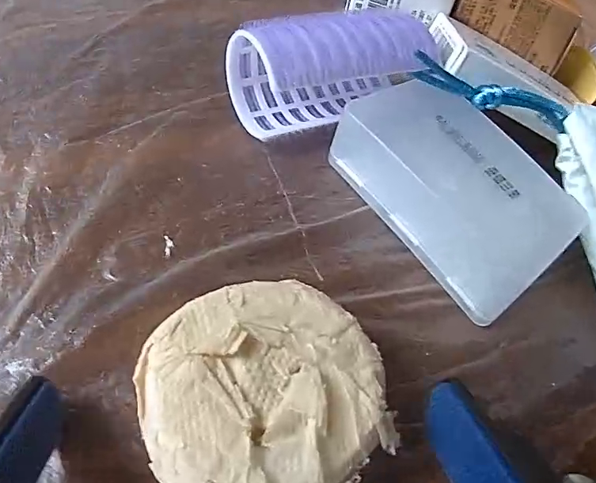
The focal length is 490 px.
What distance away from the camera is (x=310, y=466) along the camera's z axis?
9.0 centimetres

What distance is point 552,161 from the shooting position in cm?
19.6

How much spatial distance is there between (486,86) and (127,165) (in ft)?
0.415

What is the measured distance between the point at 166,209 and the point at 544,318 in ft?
0.422

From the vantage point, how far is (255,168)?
16.0 cm

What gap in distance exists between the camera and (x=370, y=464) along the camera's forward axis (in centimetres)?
11.3

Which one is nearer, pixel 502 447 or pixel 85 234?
pixel 502 447

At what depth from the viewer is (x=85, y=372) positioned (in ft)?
0.368

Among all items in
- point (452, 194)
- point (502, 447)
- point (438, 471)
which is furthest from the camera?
point (452, 194)

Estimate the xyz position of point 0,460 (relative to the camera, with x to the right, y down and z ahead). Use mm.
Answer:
(-54, 41, 71)

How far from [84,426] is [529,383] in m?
0.127

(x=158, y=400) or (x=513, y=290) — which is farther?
(x=513, y=290)

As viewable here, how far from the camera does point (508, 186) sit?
0.144 metres

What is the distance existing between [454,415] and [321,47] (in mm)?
115

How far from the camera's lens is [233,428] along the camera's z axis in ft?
0.301

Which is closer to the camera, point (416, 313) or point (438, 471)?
point (438, 471)

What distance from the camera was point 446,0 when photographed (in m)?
0.187

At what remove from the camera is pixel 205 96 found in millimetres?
177

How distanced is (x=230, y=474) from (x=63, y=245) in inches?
3.32

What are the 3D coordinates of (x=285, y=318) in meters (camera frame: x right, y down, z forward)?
(-0.003, 0.017, 0.107)

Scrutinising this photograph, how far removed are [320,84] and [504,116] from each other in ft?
0.338

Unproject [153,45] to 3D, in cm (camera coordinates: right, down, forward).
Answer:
(-6.0, -8.6, 19.2)

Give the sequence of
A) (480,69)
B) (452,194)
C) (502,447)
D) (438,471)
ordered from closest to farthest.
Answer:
(502,447), (438,471), (452,194), (480,69)
